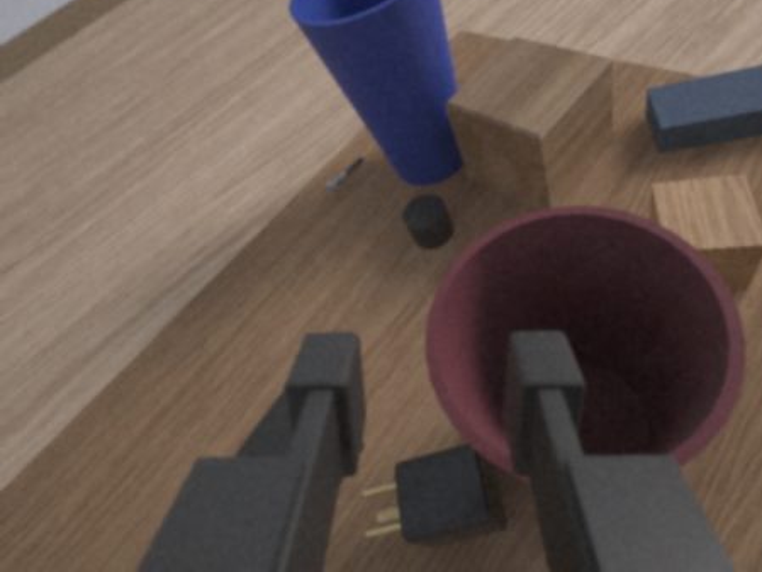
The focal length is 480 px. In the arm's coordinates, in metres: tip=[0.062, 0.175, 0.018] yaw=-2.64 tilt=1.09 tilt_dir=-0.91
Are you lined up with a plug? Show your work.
Plug: pixel (442, 498)
Spot straight below the gripper: (468, 418)
Offset right in the image ≈ -0.021 m
Offset up in the image ≈ -0.010 m
Image right, in the arm's axes = (cos(yaw), sin(yaw)) = (cos(-2.64), sin(-2.64)) = (-0.877, -0.481)
Image up, in the arm's axes = (-sin(yaw), cos(yaw)) = (0.481, -0.877)
Move = offset right × image right + offset up × image up = -0.021 × (-0.877, -0.481) + (-0.010) × (0.481, -0.877) = (0.014, 0.019) m
Goal = tip + move = (0.062, 0.175) + (0.014, 0.019) = (0.076, 0.194) m
Length of the move = √(0.014² + 0.019²) = 0.024 m
Lined up (within 0.02 m)? 0.024 ≥ 0.02, so no
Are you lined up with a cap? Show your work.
Cap: pixel (428, 221)
Spot straight below the gripper: (468, 418)
Offset right in the image ≈ -0.031 m
Offset up in the image ≈ 0.118 m
Image right, in the arm's axes = (cos(yaw), sin(yaw)) = (cos(-2.64), sin(-2.64)) = (-0.877, -0.481)
Image up, in the arm's axes = (-sin(yaw), cos(yaw)) = (0.481, -0.877)
Move = offset right × image right + offset up × image up = -0.031 × (-0.877, -0.481) + 0.118 × (0.481, -0.877) = (0.084, -0.089) m
Goal = tip + move = (0.062, 0.175) + (0.084, -0.089) = (0.146, 0.086) m
Length of the move = √(0.084² + (-0.089)²) = 0.122 m
Lined up (within 0.02 m)? 0.122 ≥ 0.02, so no
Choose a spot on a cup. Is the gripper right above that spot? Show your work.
Cup: pixel (613, 319)
Spot straight below the gripper: (468, 418)
Offset right in the image ≈ 0.043 m
Offset up in the image ≈ 0.041 m
Image right, in the arm's axes = (cos(yaw), sin(yaw)) = (cos(-2.64), sin(-2.64)) = (-0.877, -0.481)
Image up, in the arm's axes = (-sin(yaw), cos(yaw)) = (0.481, -0.877)
Move = offset right × image right + offset up × image up = 0.043 × (-0.877, -0.481) + 0.041 × (0.481, -0.877) = (-0.018, -0.057) m
Goal = tip + move = (0.062, 0.175) + (-0.018, -0.057) = (0.044, 0.118) m
Length of the move = √((-0.018)² + (-0.057)²) = 0.060 m
Lined up (within 0.02 m)? 0.060 ≥ 0.02, so no
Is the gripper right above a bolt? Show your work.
Bolt: pixel (343, 175)
Spot straight below the gripper: (468, 418)
Offset right in the image ≈ -0.092 m
Offset up in the image ≈ 0.180 m
Image right, in the arm's axes = (cos(yaw), sin(yaw)) = (cos(-2.64), sin(-2.64)) = (-0.877, -0.481)
Image up, in the arm's axes = (-sin(yaw), cos(yaw)) = (0.481, -0.877)
Move = offset right × image right + offset up × image up = -0.092 × (-0.877, -0.481) + 0.180 × (0.481, -0.877) = (0.167, -0.114) m
Goal = tip + move = (0.062, 0.175) + (0.167, -0.114) = (0.229, 0.061) m
Length of the move = √(0.167² + (-0.114)²) = 0.202 m
Lined up (within 0.02 m)? 0.202 ≥ 0.02, so no
